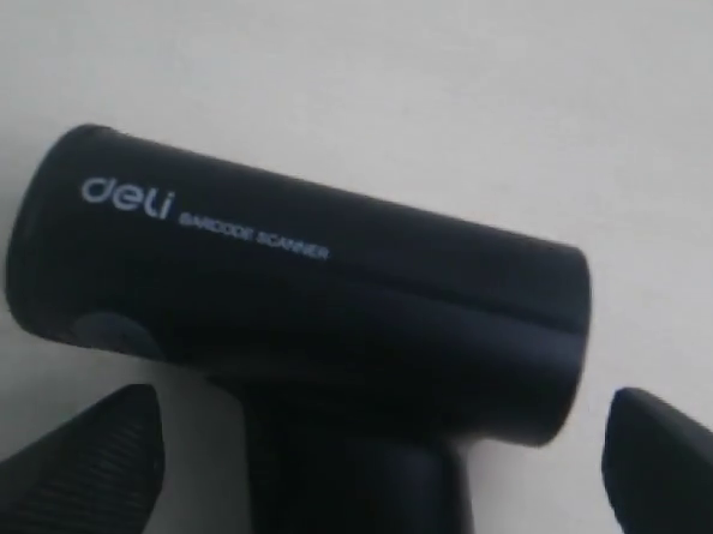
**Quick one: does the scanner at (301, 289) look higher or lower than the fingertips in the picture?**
Higher.

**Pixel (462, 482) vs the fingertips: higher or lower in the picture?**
Lower.

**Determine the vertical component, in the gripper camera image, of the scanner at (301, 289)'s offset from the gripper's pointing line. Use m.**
Up: 0.036 meters.

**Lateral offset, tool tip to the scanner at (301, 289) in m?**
Left: 0.012 meters.

